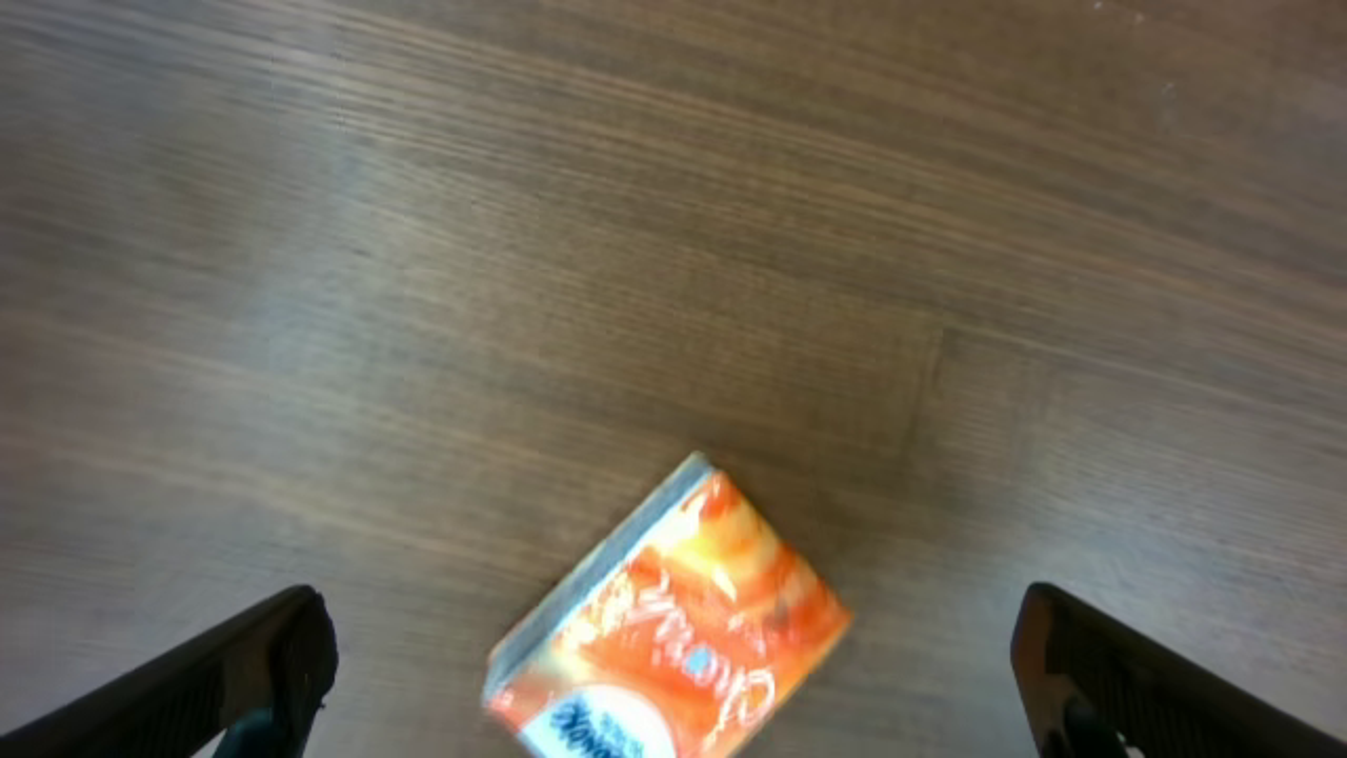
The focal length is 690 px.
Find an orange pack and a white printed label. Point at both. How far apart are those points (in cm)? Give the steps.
Orange pack: at (676, 639), depth ≈ 15.0 cm
White printed label: at (600, 725), depth ≈ 14.7 cm
Offset across the image ≈ 2.4 cm
Depth offset = 15.0 - 14.7 = 0.3 cm
Total distance = √(offset across the image² + depth offset²) = √(2.4² + 0.3²) = 2.4 cm
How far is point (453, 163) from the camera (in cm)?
17.5
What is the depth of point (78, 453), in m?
0.16
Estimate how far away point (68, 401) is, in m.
0.16
